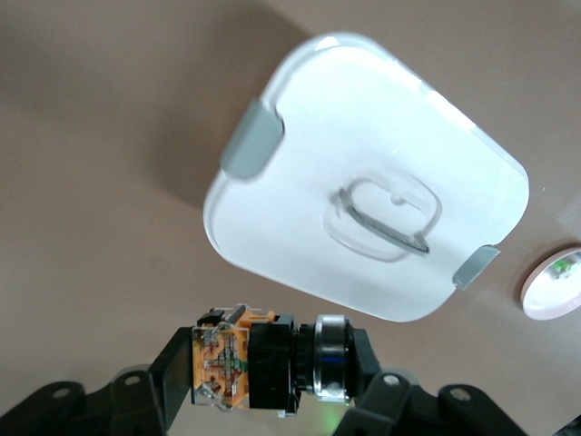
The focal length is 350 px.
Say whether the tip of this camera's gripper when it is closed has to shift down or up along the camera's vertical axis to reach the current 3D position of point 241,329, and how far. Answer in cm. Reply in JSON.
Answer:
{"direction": "up", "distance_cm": 1.9}

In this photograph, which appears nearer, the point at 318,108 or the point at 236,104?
the point at 318,108

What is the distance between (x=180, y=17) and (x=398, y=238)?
0.325 meters

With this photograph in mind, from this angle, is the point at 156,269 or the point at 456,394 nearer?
the point at 456,394

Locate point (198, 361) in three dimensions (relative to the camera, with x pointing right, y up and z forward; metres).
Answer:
(-0.039, -0.057, 0.142)

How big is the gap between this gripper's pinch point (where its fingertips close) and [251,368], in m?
0.029

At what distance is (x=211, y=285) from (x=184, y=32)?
0.351 metres

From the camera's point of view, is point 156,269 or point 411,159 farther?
point 156,269

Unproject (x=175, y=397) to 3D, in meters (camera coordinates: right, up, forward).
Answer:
(-0.044, -0.065, 0.129)

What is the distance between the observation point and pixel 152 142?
425 millimetres

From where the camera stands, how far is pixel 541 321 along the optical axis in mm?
791

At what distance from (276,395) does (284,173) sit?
210 mm

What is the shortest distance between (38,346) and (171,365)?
0.561 m

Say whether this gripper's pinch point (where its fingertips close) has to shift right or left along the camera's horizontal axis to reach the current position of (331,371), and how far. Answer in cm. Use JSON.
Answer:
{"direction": "right", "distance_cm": 2.5}

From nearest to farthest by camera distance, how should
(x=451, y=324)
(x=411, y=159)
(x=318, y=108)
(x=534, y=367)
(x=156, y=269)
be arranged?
(x=318, y=108), (x=411, y=159), (x=156, y=269), (x=451, y=324), (x=534, y=367)

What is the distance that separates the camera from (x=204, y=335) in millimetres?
144

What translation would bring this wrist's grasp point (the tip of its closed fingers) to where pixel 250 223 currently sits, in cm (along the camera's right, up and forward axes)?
(-3.0, 6.0, 16.8)

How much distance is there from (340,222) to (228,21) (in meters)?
0.250

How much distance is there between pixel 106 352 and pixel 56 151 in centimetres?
34.3

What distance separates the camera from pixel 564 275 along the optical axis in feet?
2.239

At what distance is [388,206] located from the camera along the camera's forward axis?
358 mm

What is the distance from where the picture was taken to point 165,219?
47.8 centimetres

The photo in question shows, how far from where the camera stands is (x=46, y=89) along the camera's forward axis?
37.5 cm

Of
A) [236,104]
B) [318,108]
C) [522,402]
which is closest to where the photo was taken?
[318,108]

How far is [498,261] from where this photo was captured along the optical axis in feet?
2.175

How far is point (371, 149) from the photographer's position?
1.051 feet

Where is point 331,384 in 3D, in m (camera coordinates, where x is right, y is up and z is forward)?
(0.015, -0.062, 0.134)
